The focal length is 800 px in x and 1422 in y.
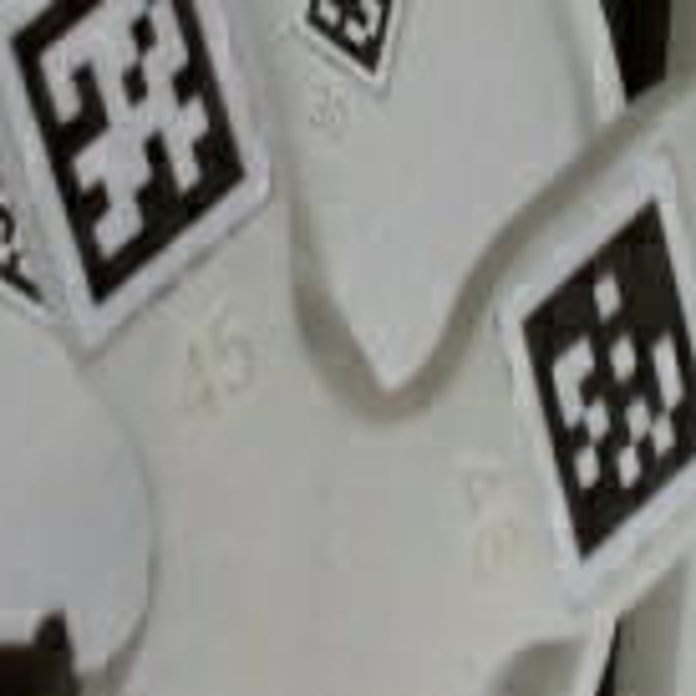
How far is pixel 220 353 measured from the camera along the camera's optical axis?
9.7 centimetres

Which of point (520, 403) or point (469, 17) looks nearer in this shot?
point (520, 403)

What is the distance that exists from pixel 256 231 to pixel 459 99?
0.423 ft

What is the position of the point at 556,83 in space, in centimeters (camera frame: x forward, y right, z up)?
(21.7, 5.7, 4.1)

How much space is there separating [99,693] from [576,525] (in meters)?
0.061

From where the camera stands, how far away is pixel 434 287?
0.218 meters

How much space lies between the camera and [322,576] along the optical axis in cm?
10.1

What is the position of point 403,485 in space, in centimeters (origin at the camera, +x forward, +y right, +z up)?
(10.1, 0.7, -1.0)

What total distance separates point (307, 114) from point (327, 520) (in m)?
0.119

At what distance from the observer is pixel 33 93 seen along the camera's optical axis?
9.2 centimetres

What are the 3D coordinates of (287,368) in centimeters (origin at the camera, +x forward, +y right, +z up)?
(9.8, -0.7, -0.1)

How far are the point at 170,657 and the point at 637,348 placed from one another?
6.3 centimetres

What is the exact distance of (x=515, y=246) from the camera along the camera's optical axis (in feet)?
0.340

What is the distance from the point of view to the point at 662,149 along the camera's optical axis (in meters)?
0.102

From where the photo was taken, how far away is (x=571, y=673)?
0.737 ft

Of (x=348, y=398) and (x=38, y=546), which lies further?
(x=38, y=546)

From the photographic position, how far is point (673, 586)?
8.51 inches

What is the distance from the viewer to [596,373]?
0.104 metres

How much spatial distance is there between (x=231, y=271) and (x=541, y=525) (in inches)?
1.72

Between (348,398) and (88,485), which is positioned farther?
(88,485)

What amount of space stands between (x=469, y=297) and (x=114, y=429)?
0.426ft
